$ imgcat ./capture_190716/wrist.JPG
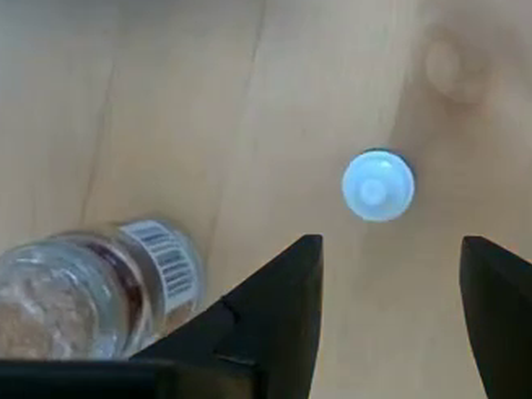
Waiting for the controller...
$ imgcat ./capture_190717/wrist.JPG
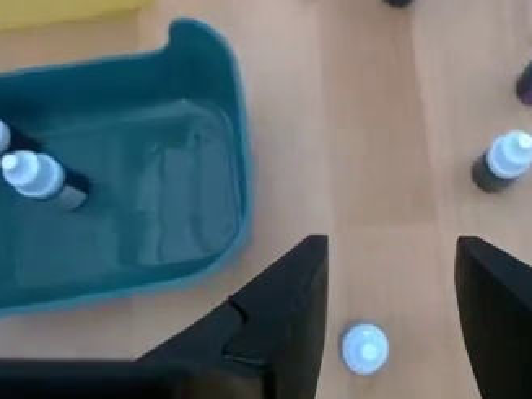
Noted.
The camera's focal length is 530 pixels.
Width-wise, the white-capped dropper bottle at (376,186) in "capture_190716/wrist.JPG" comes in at 0.8 inches.
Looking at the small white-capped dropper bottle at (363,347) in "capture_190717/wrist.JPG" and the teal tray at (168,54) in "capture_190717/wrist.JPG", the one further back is the teal tray.
